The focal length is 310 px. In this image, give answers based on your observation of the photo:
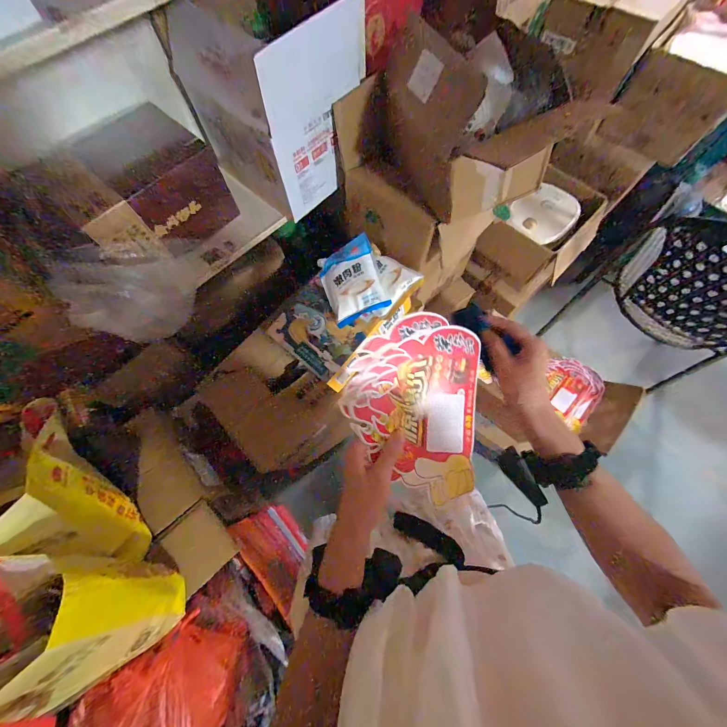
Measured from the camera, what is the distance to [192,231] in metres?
0.708

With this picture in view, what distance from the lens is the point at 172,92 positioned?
0.681m

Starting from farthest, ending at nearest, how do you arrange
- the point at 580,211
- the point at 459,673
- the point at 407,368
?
the point at 580,211 > the point at 407,368 > the point at 459,673

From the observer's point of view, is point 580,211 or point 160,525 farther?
point 580,211

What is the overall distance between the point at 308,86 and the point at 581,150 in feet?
3.173

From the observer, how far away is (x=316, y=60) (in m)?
0.558

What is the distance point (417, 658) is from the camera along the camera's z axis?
0.683 ft

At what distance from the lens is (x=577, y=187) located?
3.534ft

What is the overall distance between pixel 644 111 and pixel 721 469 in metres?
1.401

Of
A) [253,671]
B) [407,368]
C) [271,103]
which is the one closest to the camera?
[407,368]

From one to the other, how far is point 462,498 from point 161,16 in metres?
1.068

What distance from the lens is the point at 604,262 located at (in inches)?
49.41

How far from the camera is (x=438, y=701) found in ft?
0.624

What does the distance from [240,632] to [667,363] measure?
74.38 inches

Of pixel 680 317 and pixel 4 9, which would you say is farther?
pixel 680 317

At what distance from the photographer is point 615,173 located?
103.2 cm

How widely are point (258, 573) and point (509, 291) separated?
126.5 centimetres

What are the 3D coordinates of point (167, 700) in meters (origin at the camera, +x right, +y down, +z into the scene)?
(-0.384, 0.662, 0.605)

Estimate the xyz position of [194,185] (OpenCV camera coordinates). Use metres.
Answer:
(-0.374, -0.396, 0.686)

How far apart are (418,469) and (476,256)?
3.794 feet

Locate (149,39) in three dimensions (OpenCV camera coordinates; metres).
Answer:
(-0.423, -0.639, 0.608)

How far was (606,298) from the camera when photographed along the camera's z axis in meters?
1.389

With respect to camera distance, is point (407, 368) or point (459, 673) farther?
point (407, 368)
